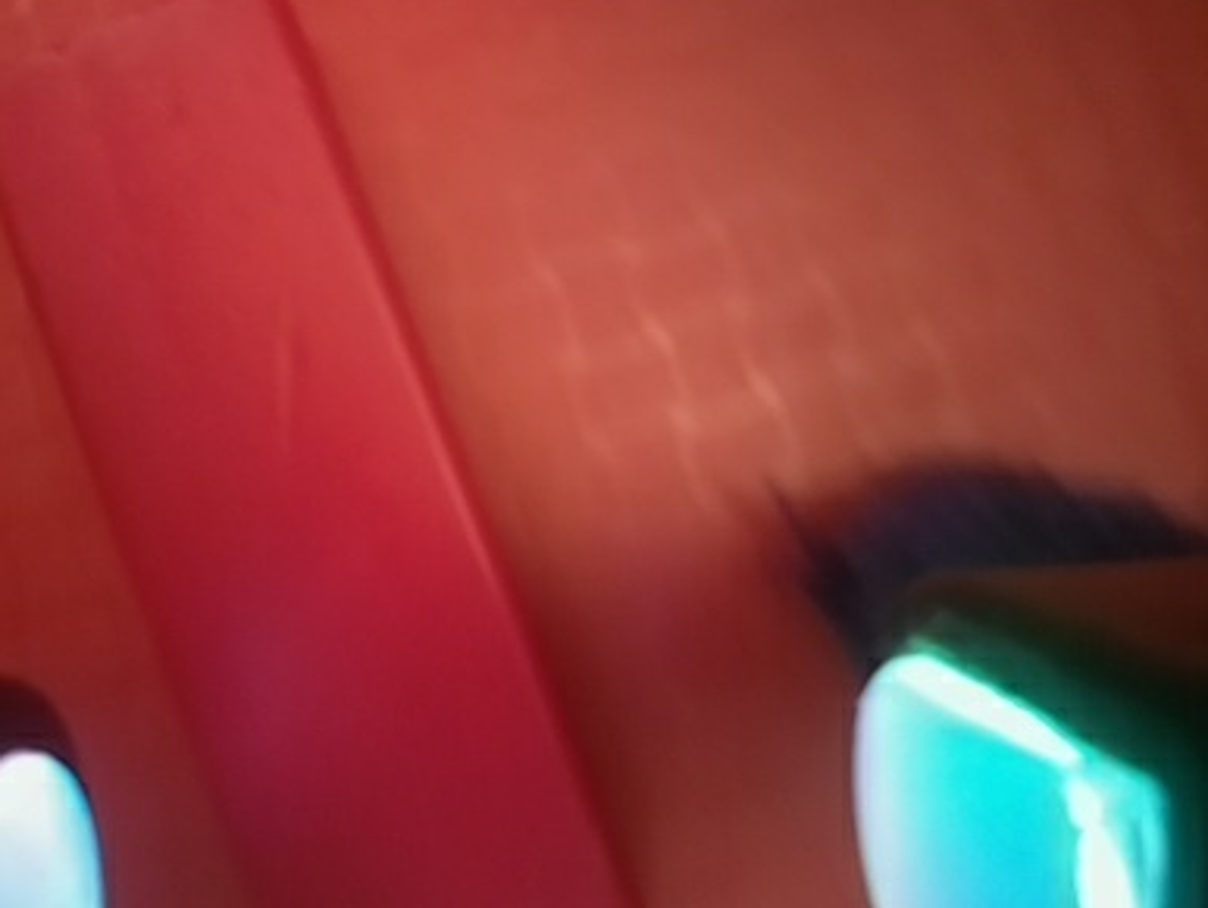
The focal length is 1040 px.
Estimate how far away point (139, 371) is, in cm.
8.4
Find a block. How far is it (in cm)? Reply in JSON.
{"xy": [295, 483], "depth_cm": 8.4}
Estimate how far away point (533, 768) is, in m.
0.08
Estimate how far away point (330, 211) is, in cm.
8.6
